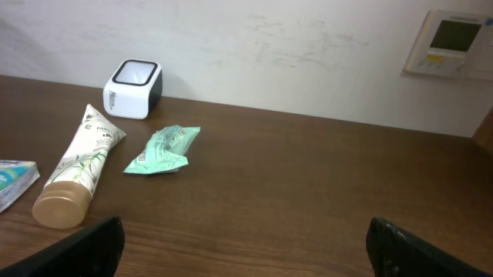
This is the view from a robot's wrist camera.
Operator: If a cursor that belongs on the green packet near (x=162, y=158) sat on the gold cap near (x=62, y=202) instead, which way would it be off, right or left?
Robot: left
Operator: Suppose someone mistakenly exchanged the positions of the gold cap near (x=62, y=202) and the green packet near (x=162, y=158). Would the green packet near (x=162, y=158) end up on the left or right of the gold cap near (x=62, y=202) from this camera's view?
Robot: left
